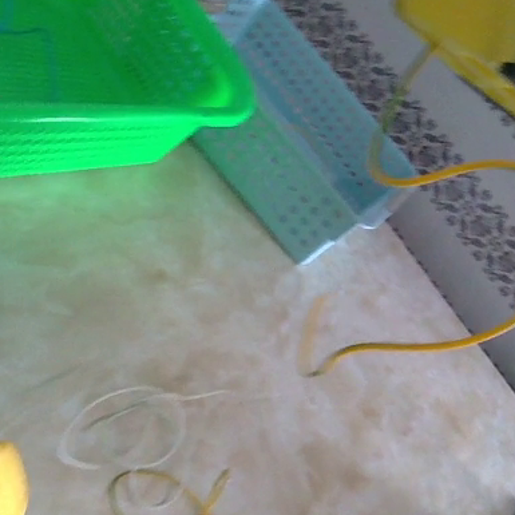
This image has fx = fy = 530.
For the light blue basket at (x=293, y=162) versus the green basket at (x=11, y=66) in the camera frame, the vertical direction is down.
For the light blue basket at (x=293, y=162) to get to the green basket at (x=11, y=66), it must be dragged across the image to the left.
